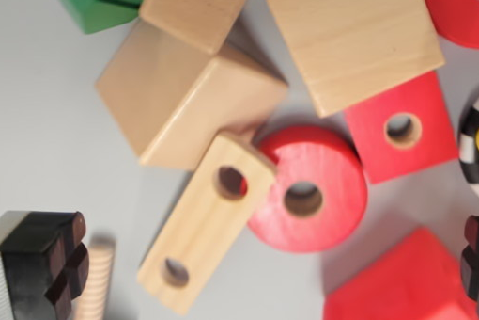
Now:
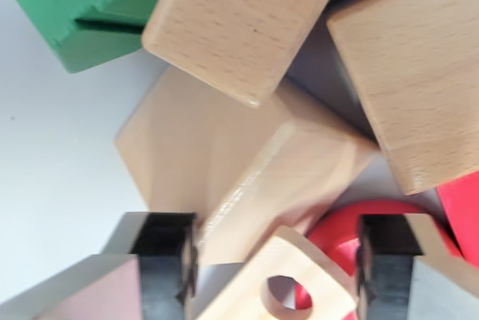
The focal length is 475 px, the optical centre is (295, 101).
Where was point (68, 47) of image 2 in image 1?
[88, 14]
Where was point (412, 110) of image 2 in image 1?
[321, 57]
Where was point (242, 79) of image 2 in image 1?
[202, 34]
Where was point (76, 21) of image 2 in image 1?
out of view
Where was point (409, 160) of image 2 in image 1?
[320, 91]
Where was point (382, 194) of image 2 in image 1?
[314, 121]
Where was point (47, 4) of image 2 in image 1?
out of view
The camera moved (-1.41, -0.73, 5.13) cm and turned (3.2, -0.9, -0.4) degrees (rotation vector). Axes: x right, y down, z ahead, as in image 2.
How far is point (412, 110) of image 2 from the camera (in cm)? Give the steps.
Match in image 1: (321, 57)
Lens distortion: small
Without the rotation = (321, 57) rotated by (-3.2, 0.9, 0.4) degrees = (329, 84)
Shift in x = 329 - 412 = -83 px
Pixels from centre = 329 - 295 = 34 px
Depth = (focal length × move right - pixels from centre × move ahead) / shift = (475 × (-1.41) - 34 × 5.13) / (-83) = (-669.75 - 174.42) / (-83) = -844.17 / (-83) = 10.2 cm
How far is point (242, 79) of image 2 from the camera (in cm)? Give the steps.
Match in image 1: (202, 34)
Lens distortion: small
Without the rotation = (202, 34) rotated by (-3.2, 0.9, 0.4) degrees = (211, 60)
Shift in x = 211 - 242 = -31 px
Pixels from centre = 211 - 295 = -84 px
Depth = (focal length × move right - pixels from centre × move ahead) / shift = (475 × (-1.41) - (-84) × 5.13) / (-31) = (-669.75 - (-430.92)) / (-31) = -238.83 / (-31) = 7.7 cm
